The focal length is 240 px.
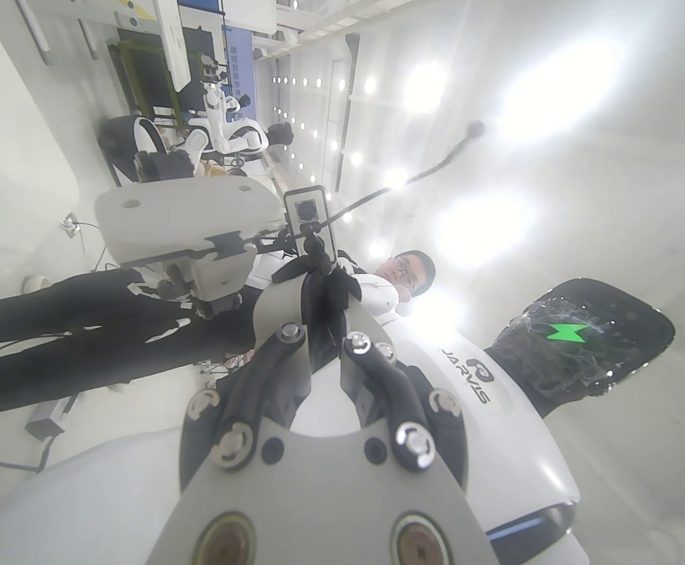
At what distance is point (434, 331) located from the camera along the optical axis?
0.352 meters

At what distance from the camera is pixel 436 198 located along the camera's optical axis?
13.098 feet

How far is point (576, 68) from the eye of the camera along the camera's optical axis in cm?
255.9

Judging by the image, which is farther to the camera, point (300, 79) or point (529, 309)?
point (300, 79)

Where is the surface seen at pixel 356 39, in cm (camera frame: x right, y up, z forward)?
(52.7, 475.4, 470.8)

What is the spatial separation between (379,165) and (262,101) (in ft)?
12.890

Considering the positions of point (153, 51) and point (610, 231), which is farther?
point (610, 231)

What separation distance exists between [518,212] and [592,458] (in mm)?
3059

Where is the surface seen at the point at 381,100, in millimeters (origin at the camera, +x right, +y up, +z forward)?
(978, 3392, 4501)

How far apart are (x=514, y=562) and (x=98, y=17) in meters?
2.479

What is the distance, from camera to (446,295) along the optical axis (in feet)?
13.408

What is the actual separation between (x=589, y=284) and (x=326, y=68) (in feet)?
23.273

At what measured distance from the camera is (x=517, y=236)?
3212 mm

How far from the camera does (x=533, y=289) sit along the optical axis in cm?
314.8

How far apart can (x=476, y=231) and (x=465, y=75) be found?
219.7 centimetres

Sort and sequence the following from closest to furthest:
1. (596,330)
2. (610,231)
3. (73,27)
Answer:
(596,330), (73,27), (610,231)

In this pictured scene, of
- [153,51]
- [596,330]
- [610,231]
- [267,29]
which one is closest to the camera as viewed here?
[596,330]

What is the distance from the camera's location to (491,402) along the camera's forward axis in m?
0.268

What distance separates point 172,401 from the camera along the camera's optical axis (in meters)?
2.325

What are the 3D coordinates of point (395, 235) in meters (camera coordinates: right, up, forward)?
(1.327, 0.899, 4.760)

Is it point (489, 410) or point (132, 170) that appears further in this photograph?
point (132, 170)

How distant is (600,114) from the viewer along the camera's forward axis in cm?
248.3

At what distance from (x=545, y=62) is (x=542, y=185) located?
135.2cm
